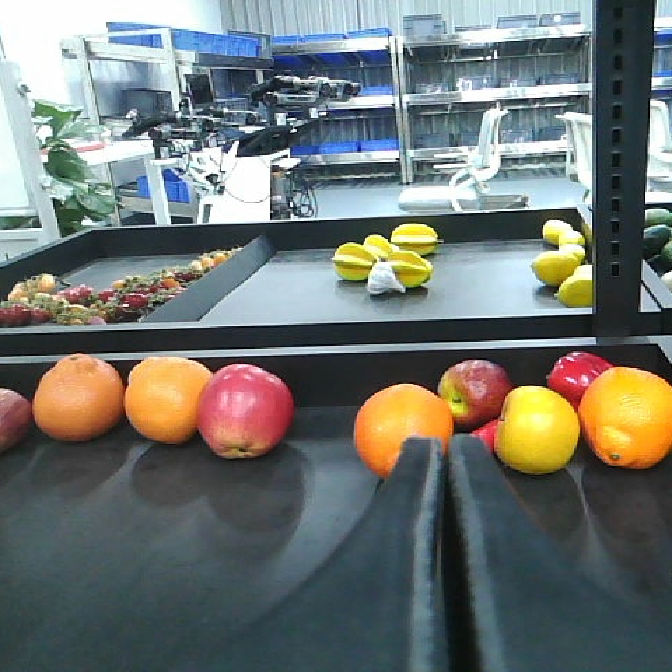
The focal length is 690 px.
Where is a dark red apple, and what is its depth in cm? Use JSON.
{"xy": [247, 406], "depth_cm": 68.8}
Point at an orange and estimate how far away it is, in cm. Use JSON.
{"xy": [630, 409], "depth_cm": 62.8}
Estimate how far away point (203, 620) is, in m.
0.503
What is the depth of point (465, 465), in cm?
10.4
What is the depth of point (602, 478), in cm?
64.5
